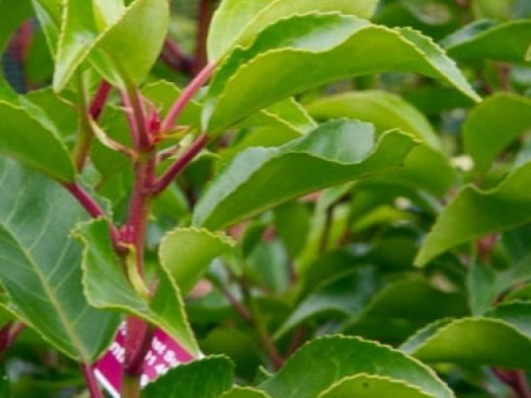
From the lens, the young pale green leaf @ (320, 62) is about 61.6 centimetres away.
